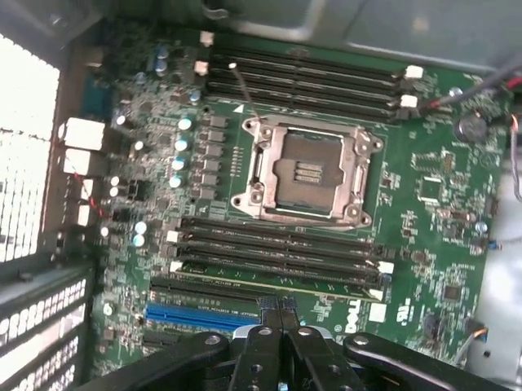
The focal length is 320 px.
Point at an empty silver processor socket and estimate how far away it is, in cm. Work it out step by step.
Pixel: (307, 168)
Edge pixels: (249, 165), (366, 181)
Size in pixels = sqrt((366 - 249)^2 + (181 - 165)^2) = 118 px
Real size: about 8.4 cm
Depth = focal length * real size / size in pixels = 320 * 8.4 / 118 = 22.8 cm
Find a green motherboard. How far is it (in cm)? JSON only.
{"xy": [444, 195], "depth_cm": 23.5}
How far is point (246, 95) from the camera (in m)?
0.227
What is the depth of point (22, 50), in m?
0.163
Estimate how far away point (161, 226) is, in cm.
23.3
